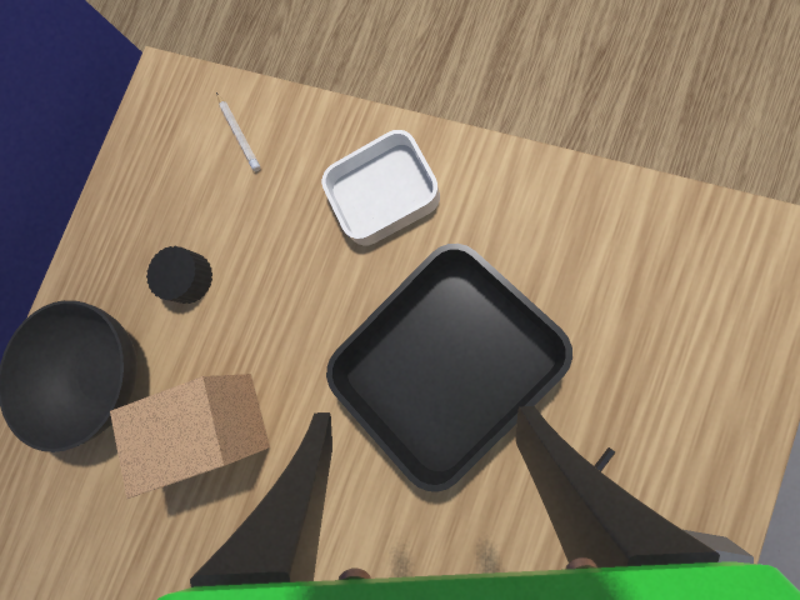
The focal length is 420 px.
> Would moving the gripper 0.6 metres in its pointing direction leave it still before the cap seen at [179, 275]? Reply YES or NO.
NO
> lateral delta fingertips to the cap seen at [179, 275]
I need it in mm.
Left: 212 millimetres
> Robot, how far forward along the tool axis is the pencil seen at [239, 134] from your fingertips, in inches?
15.1 inches
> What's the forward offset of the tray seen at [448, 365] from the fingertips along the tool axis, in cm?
23.5 centimetres
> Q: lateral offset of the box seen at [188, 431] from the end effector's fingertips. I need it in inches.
Left: 6.7 inches
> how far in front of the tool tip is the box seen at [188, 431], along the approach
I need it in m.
0.192 metres
